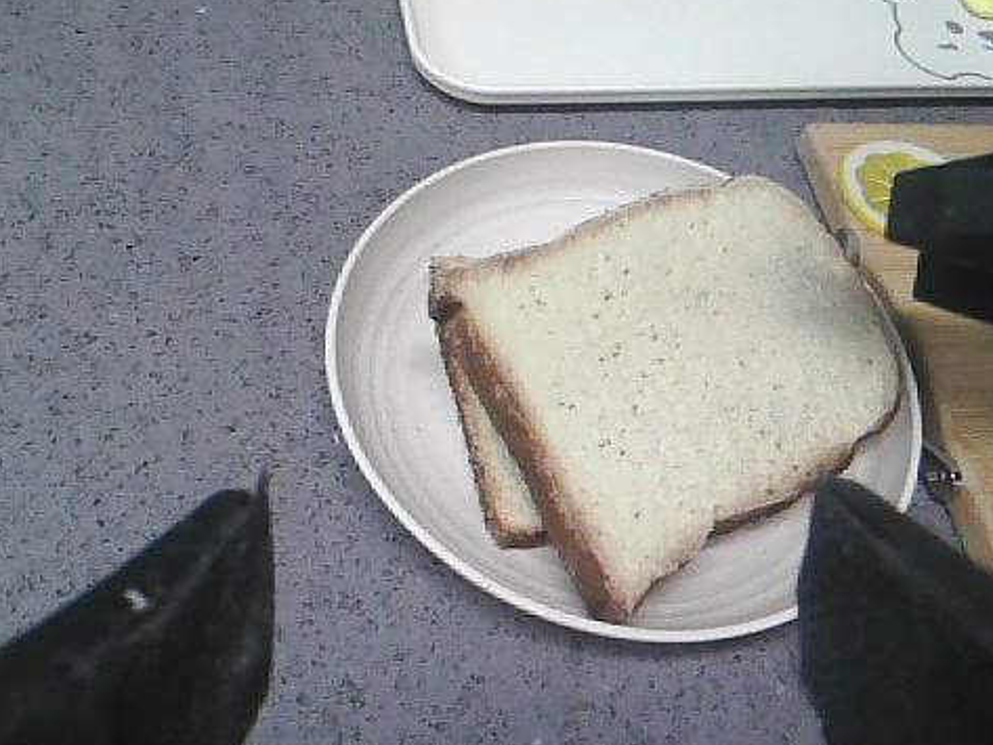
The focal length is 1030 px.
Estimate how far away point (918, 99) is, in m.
0.497
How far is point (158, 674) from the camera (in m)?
0.081
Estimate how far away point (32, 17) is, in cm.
43.4
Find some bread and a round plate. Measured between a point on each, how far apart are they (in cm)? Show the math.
Bread: at (683, 357), depth ≈ 32.2 cm
Round plate: at (500, 200), depth ≈ 39.2 cm
Offset in the image plane ≈ 8.2 cm
Depth offset = 39.2 - 32.2 = 7.0 cm
Total distance = √(offset in the image plane² + depth offset²) = √(8.2² + 7.0²) = 10.8 cm
